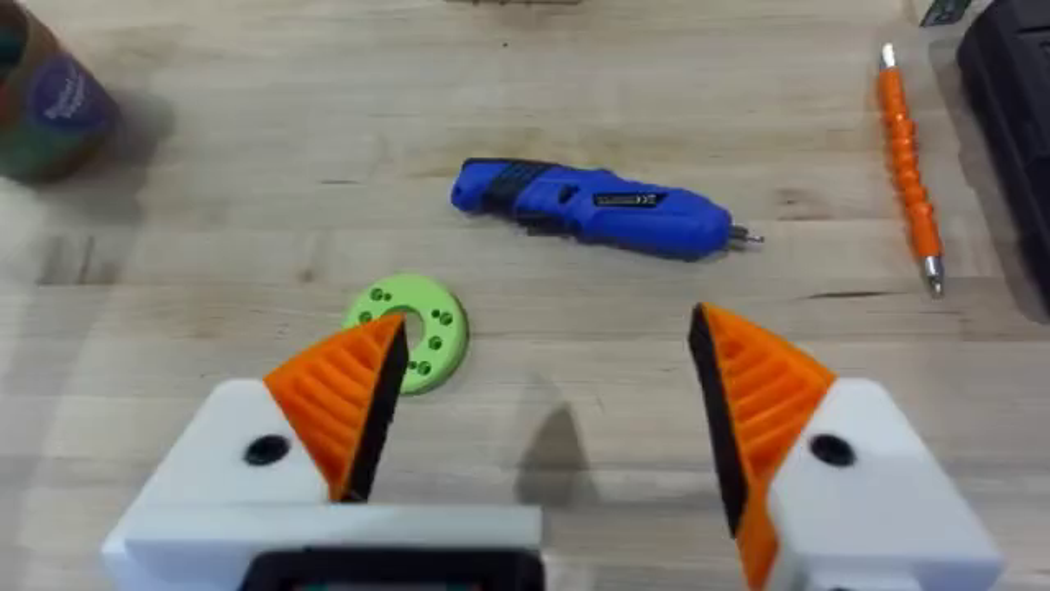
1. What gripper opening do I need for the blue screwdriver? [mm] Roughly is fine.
I'd say 48 mm.
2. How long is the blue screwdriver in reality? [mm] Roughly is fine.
Looks like 223 mm.
